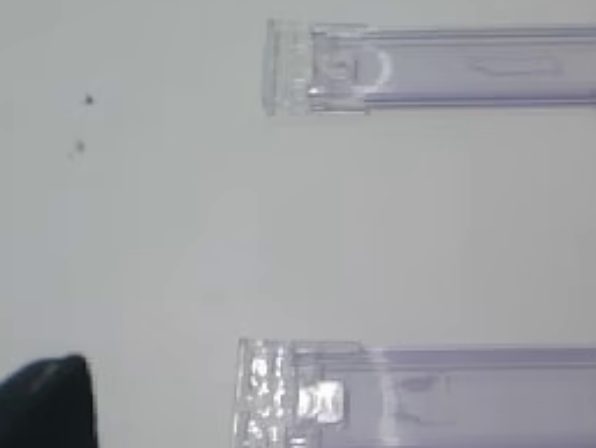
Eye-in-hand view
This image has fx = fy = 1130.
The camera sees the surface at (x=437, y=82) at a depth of 40 centimetres.
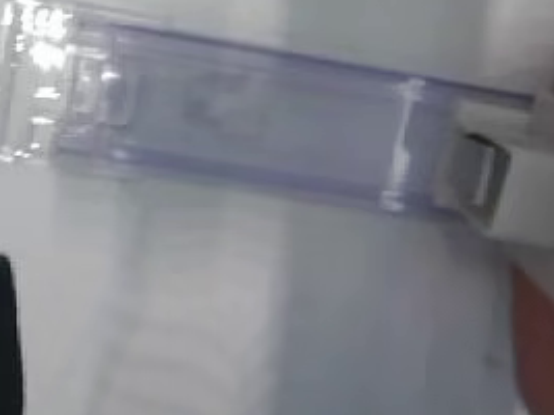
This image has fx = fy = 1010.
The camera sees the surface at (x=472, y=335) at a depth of 26 centimetres.
